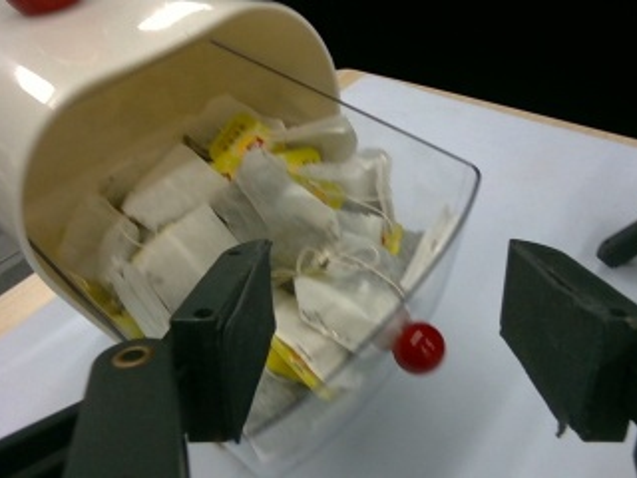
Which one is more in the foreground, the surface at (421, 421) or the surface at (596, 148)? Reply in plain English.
The surface at (421, 421) is in front.

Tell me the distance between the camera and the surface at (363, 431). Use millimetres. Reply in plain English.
Its depth is about 245 mm.

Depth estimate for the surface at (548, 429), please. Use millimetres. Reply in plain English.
About 227 mm from the camera.

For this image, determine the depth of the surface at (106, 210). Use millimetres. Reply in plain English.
The surface at (106, 210) sits about 186 mm away.

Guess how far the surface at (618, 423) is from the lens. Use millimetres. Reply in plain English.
Maybe 69 mm.

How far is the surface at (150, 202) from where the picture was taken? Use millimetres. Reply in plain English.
It's roughly 182 mm from the lens.

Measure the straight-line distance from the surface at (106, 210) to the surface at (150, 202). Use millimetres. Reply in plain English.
I get 20 mm.

